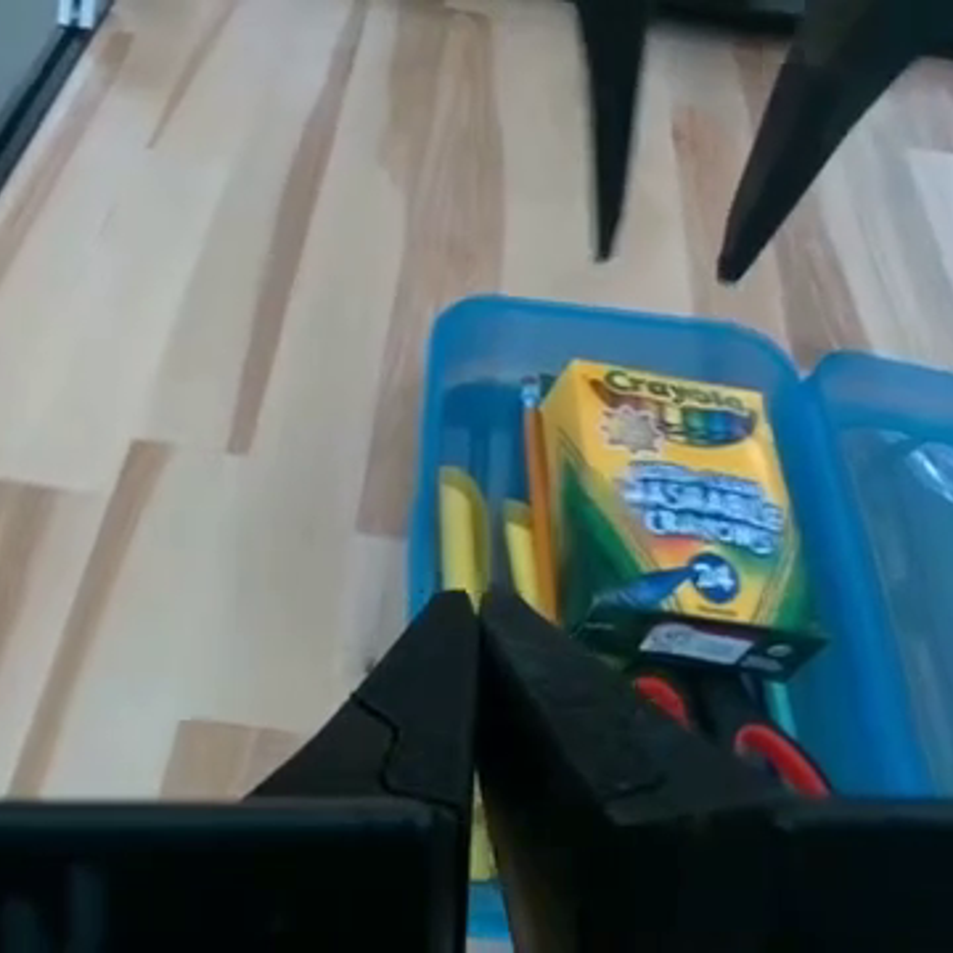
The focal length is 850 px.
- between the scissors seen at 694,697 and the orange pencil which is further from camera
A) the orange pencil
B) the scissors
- A
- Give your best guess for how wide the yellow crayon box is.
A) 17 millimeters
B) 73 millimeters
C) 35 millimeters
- B
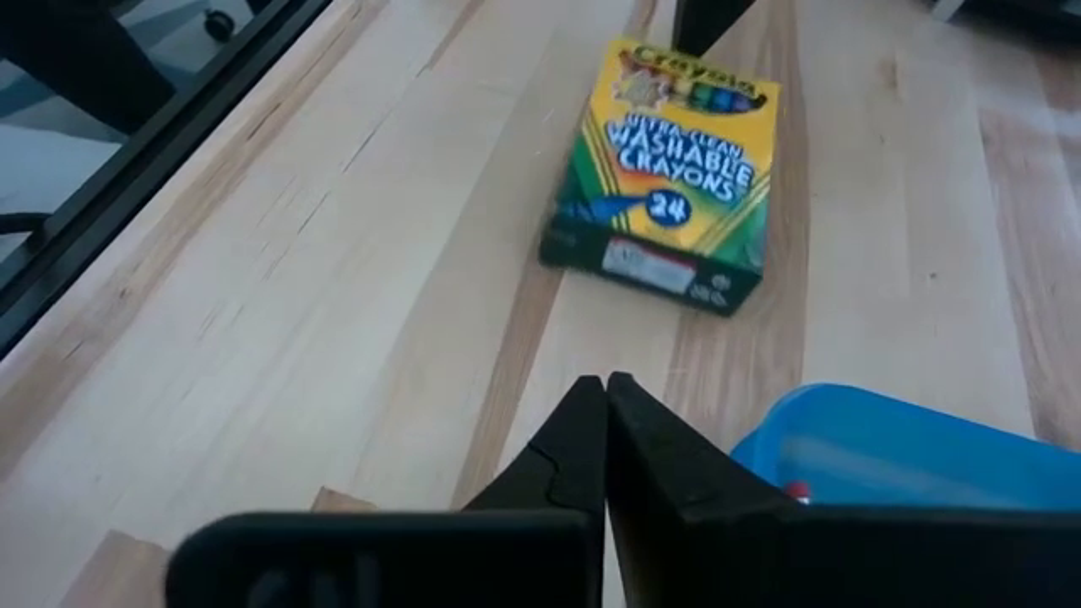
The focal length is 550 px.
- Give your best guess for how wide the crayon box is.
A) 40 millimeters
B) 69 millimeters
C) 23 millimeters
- B
